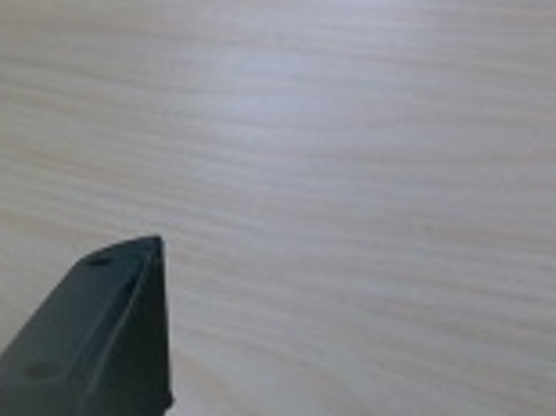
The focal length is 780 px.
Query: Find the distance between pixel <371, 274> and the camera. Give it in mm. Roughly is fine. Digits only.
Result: 207
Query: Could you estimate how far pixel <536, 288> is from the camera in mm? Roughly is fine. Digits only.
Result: 193
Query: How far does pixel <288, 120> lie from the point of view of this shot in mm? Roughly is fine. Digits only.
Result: 268
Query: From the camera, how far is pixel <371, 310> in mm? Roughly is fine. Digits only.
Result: 197
